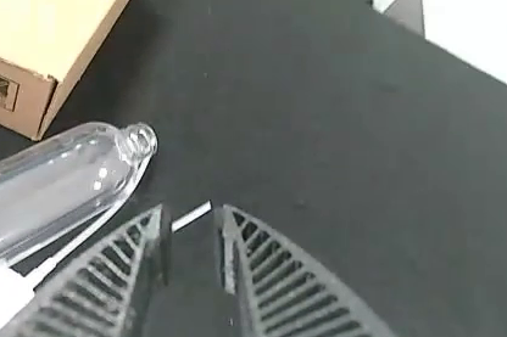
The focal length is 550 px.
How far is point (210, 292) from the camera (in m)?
0.274
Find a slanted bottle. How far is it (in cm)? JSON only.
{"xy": [38, 192], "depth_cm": 23.7}
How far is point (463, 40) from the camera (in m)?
1.073
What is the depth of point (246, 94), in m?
0.363
